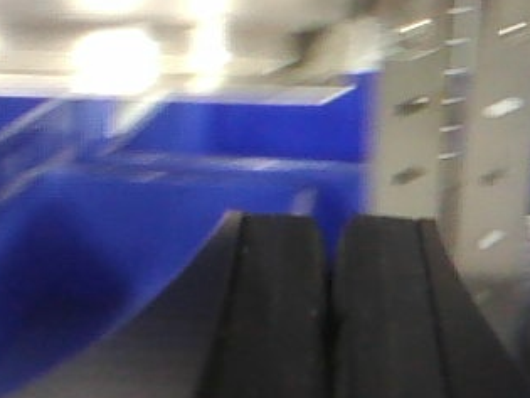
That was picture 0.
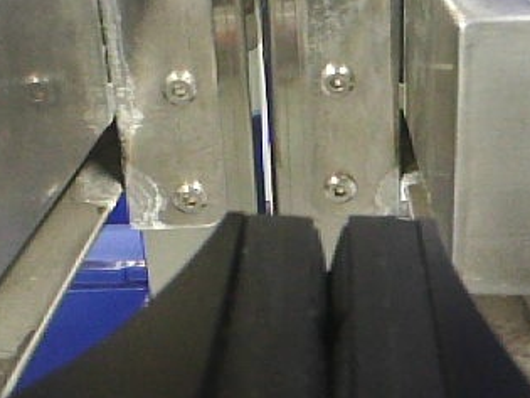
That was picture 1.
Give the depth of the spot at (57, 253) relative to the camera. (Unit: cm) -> Around 28.4 centimetres
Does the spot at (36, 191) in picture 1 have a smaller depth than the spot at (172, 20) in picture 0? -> Yes
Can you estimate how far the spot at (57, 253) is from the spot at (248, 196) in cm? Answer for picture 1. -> Around 7.9 centimetres
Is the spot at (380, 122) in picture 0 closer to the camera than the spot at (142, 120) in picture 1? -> No
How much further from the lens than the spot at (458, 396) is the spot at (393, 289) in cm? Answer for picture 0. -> Around 2.0 centimetres
